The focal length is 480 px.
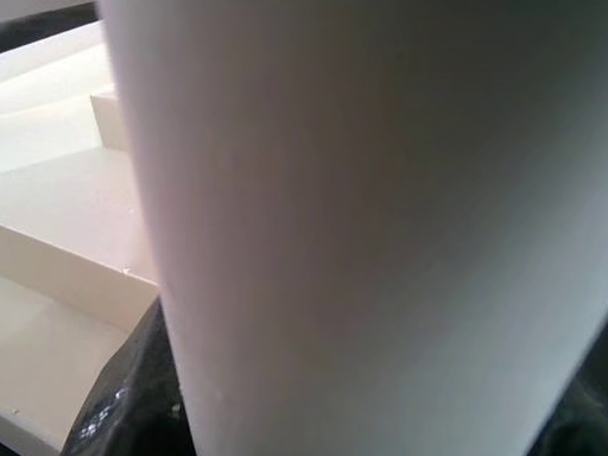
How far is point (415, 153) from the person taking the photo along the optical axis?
0.147 ft

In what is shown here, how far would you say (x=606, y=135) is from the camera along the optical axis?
0.048 m

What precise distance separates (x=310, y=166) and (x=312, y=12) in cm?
1.4

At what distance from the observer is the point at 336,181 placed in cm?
4.6

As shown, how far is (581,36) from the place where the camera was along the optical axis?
0.135 ft

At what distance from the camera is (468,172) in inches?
1.81

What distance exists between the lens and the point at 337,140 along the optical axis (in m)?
0.044

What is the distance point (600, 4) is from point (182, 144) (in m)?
0.040

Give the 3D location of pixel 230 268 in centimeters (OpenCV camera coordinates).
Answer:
(-0.8, 0.5, 5.4)

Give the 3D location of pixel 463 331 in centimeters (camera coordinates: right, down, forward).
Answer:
(1.8, 1.2, 5.5)

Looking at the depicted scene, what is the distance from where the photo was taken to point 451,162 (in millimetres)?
45

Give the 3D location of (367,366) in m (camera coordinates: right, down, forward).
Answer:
(0.007, 0.016, 0.056)

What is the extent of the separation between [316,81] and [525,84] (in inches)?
0.71

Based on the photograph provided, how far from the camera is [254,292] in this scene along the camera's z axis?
54 mm

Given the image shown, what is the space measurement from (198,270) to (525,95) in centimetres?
3.9

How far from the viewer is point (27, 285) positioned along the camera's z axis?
18.9cm
